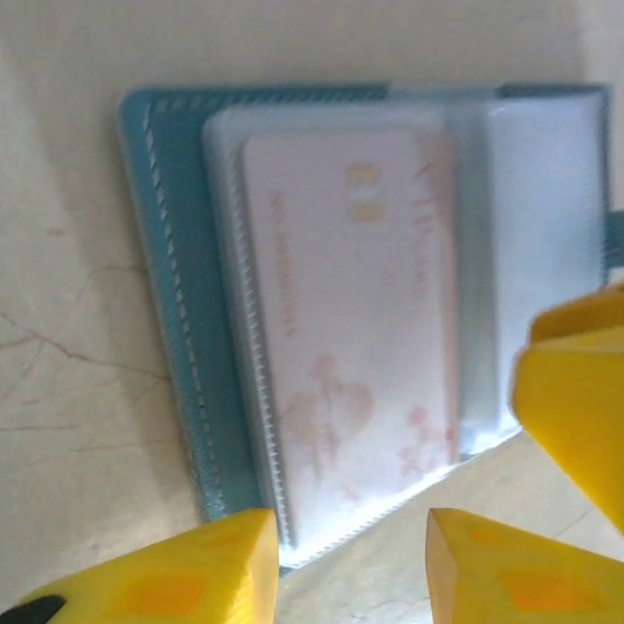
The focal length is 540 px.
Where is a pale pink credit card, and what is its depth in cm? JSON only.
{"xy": [349, 210], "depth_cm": 11.0}
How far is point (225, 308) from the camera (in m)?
0.103
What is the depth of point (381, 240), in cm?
11.7
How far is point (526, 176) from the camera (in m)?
0.148
